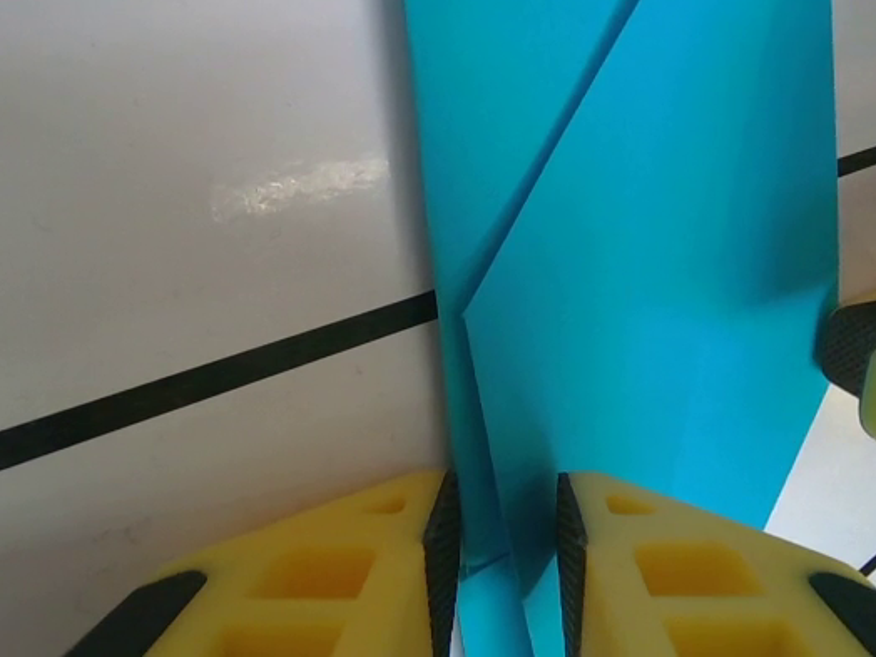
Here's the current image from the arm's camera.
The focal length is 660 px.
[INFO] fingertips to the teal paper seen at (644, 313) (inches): 1.5
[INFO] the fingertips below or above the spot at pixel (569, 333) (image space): below
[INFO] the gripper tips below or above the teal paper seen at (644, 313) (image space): below
